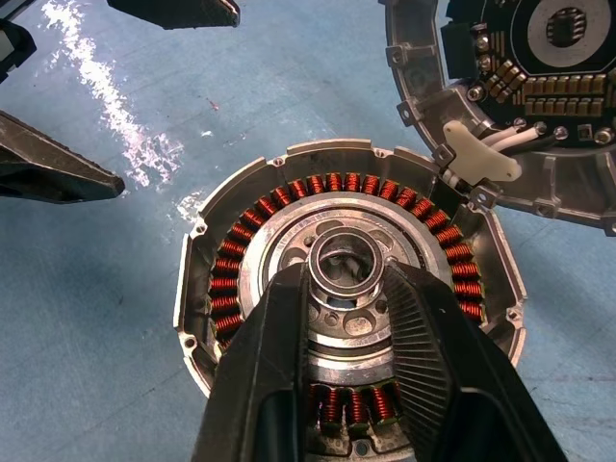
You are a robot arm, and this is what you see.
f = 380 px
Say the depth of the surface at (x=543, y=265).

~14.2 centimetres.

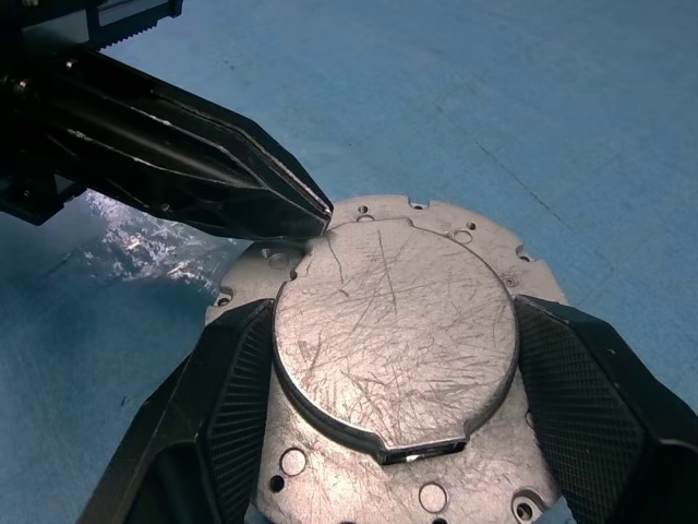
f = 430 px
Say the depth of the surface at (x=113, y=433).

~13.5 centimetres.

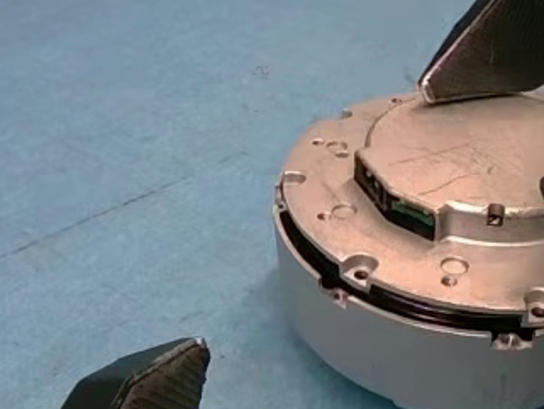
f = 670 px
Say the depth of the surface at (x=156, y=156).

~23.1 centimetres.

